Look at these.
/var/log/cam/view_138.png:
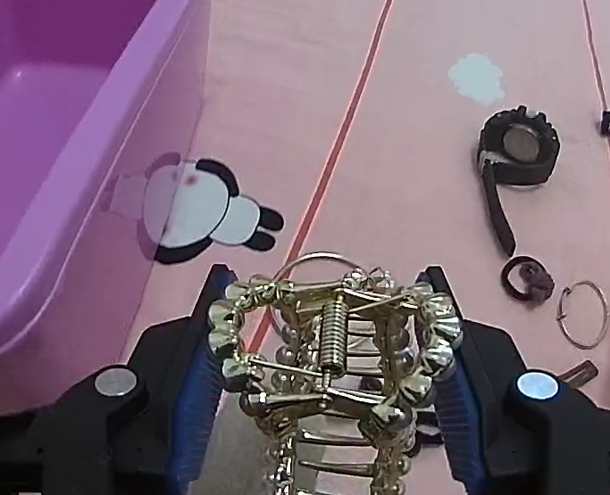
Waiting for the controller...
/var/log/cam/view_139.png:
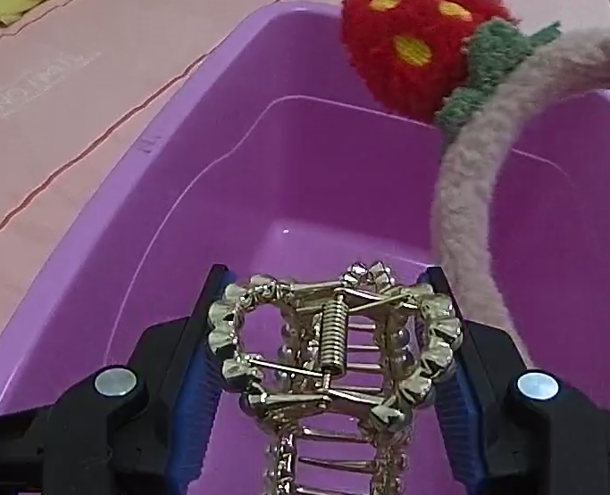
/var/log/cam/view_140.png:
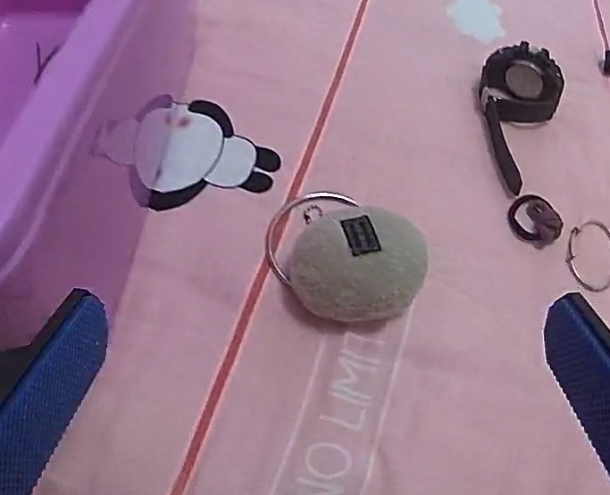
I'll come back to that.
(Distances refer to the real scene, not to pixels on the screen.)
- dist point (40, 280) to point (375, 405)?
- 18.7 centimeters
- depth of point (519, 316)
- 32.1 centimeters
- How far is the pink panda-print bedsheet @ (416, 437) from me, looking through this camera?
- 28.2 centimeters
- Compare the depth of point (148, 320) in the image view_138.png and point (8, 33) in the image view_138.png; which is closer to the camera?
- Point (148, 320) in the image view_138.png
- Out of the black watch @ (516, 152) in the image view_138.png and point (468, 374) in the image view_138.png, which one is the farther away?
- The black watch @ (516, 152) in the image view_138.png
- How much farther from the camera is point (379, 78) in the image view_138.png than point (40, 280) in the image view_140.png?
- 30.8 centimeters
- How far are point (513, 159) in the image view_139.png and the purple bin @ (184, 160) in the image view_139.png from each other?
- 23.0 centimeters
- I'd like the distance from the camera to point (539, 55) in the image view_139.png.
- 15.4 centimeters
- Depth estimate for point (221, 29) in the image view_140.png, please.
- 42.8 centimeters
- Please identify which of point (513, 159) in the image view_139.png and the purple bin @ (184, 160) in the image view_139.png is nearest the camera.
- The purple bin @ (184, 160) in the image view_139.png
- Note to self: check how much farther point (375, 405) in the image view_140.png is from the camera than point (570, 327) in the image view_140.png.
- 18.7 centimeters
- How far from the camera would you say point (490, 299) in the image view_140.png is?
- 32.5 centimeters
